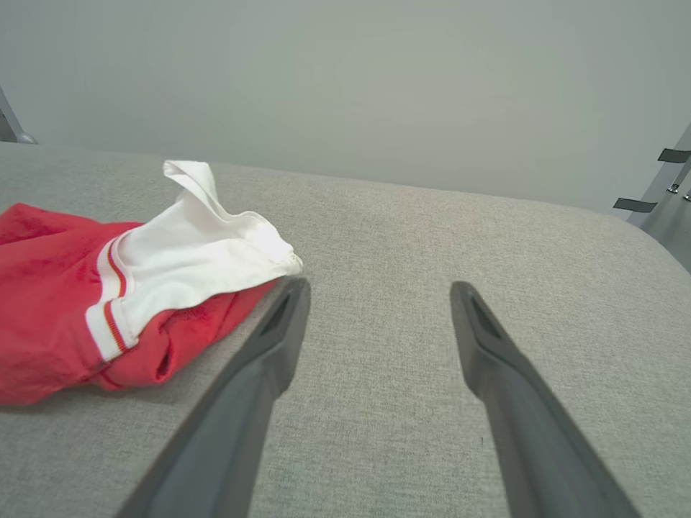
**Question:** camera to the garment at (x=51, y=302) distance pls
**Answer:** 7.9 inches

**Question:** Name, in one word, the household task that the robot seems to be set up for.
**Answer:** Folding

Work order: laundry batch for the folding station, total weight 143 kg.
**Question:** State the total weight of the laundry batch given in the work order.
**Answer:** 143 kg

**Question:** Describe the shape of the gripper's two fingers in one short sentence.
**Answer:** They are long and tapered, narrowing to rounded tips.

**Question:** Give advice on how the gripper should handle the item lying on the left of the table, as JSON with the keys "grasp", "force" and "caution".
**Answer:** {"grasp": "pinch a raised fold or edge of the fabric", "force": "gentle but firm enough to stop slipping", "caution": "lift slowly so the fabric does not snag or bunch up further"}

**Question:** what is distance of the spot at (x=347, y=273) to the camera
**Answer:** 11.1 inches

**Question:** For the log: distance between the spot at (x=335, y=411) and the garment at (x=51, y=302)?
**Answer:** 6.6 inches

